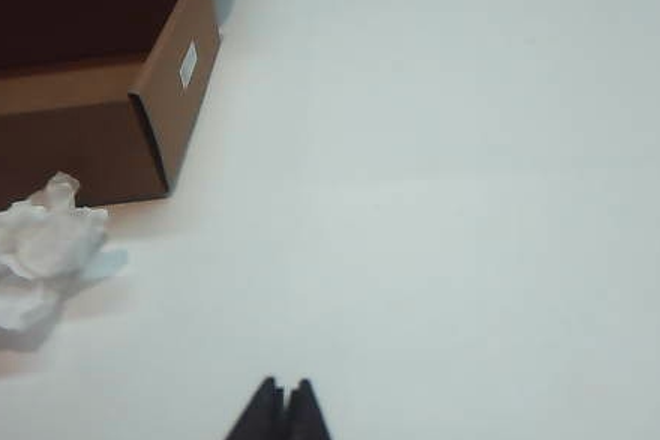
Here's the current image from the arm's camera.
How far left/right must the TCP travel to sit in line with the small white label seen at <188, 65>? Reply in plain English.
That's 3.8in to the left.
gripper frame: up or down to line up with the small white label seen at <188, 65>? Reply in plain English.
You'd move down.
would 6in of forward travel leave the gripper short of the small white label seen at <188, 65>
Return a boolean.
True
